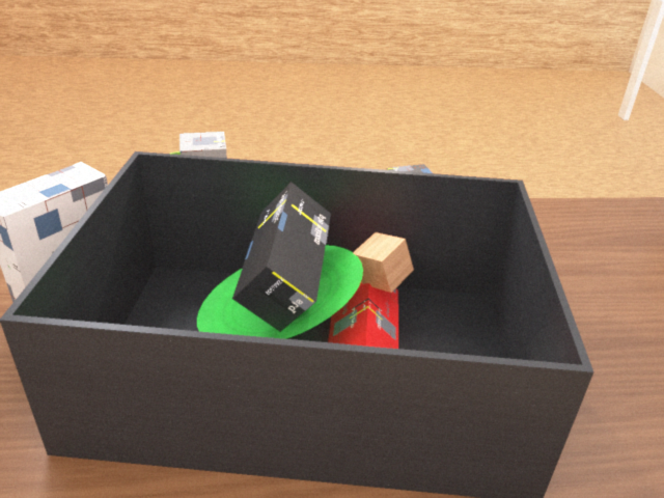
Give me the depth of the cube @ [384, 261]. Measure in cm. Round it. Answer: approximately 85 cm
How far would I have to move to get from the box @ [284, 258] to the spot at pixel [182, 414] in a straight line? Measure in cm. Round it. Answer: approximately 21 cm
Is the box @ [284, 258] at less than 48 cm from the camera? Answer: no
the depth at the spot at pixel [155, 288]? Measure in cm. Round it. Answer: approximately 102 cm
How far is the spot at pixel [138, 275] from me, looking through this camera? Measure in cm. Round it. Answer: approximately 99 cm
